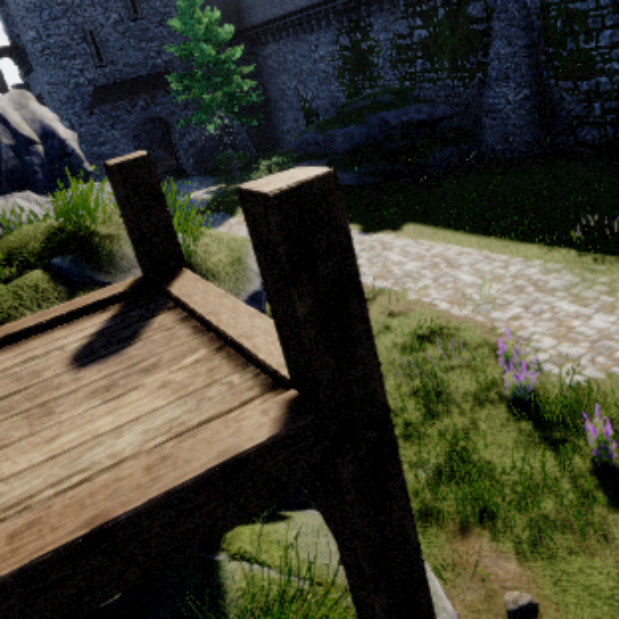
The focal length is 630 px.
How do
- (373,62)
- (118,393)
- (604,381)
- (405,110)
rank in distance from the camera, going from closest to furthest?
(118,393) < (604,381) < (405,110) < (373,62)

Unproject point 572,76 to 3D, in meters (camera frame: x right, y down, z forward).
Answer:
(9.42, -8.35, 22.33)

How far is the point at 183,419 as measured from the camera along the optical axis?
3.30m

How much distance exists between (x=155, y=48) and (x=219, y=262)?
34617mm

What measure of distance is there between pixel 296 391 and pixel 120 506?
95 centimetres

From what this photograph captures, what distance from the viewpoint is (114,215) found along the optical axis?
7.18 meters

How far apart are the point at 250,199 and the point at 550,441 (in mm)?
7112

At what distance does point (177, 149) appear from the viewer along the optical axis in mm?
40643

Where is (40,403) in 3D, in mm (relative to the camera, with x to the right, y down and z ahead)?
(-1628, 566, 3899)

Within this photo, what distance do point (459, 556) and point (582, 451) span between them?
244 centimetres

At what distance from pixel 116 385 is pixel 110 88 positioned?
37.4 metres

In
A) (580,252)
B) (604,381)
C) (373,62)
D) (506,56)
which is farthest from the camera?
(373,62)

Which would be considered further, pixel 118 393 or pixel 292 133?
pixel 292 133

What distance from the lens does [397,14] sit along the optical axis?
1145 inches

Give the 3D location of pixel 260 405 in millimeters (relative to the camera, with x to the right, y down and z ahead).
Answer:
(-229, 457, 3064)

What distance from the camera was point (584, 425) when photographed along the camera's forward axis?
26.2 ft

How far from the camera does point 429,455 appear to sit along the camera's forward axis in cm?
827

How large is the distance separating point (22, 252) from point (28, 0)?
112 ft

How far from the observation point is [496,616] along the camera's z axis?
248 inches

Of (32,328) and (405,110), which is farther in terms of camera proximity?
(405,110)

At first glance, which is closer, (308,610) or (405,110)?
(308,610)

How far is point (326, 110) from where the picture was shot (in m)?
37.9

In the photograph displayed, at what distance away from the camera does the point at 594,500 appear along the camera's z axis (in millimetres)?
7344
